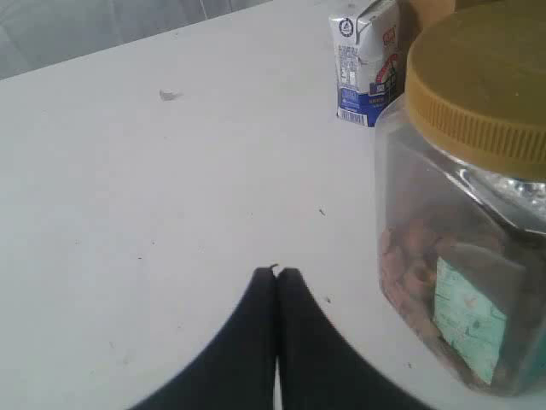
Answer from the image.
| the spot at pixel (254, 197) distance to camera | 34.9 centimetres |
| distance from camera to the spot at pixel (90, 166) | 42.6 centimetres |
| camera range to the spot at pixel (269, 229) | 31.9 centimetres |
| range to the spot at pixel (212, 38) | 61.3 centimetres |
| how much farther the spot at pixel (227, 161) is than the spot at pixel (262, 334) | 31.2 centimetres |
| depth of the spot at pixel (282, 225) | 31.9 centimetres |
